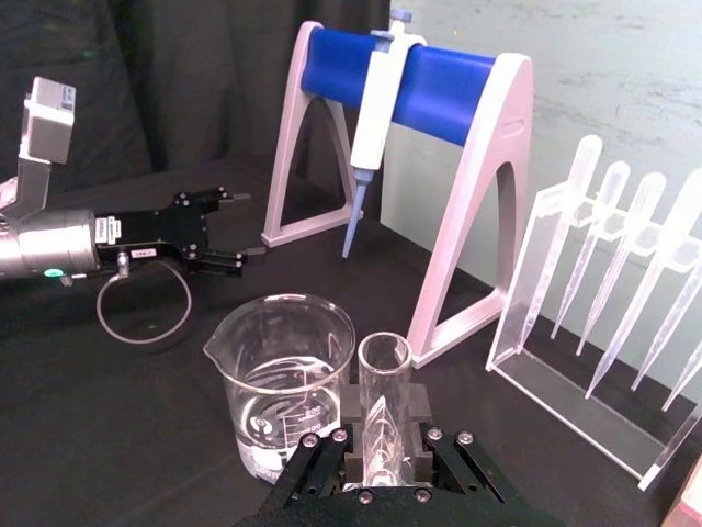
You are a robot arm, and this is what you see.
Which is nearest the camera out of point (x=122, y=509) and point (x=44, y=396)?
Between point (x=122, y=509) and point (x=44, y=396), the lens is nearest to point (x=122, y=509).
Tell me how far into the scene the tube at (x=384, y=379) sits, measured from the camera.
From the lens, the tube at (x=384, y=379) is about 13.4 cm away.
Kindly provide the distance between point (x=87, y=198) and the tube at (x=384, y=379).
Taking depth into account, point (x=87, y=198) and the tube at (x=384, y=379) are 74.7 cm apart.
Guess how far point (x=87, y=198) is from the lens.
Point (x=87, y=198) lies at roughly 71.3 cm from the camera.
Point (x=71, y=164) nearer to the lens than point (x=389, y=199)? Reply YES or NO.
YES
